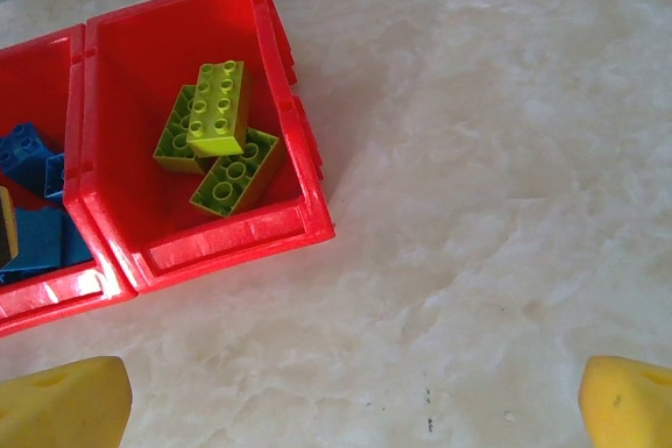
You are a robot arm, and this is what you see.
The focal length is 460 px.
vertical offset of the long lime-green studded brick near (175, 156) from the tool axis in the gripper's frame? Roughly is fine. Down: 4 cm.
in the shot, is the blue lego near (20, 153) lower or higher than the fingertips Higher.
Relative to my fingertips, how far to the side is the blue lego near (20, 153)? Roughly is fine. Left: 23 cm.
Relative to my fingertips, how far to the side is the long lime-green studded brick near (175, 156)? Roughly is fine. Left: 12 cm.
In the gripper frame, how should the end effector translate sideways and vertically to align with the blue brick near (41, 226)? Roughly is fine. Left: 19 cm, then down: 6 cm.
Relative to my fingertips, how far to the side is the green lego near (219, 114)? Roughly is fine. Left: 8 cm.
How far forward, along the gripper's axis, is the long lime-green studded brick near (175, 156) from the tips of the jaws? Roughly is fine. 24 cm.
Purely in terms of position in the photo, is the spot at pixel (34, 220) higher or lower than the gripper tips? Higher.
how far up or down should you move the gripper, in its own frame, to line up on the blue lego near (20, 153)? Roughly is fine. Down: 3 cm.
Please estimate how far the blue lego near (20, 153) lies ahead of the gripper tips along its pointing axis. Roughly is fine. 23 cm.
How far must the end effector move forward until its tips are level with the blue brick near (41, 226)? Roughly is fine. 17 cm.
